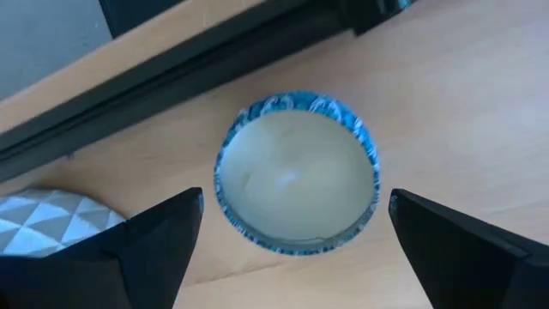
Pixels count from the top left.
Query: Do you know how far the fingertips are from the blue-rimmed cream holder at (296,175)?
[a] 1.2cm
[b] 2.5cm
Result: [a]
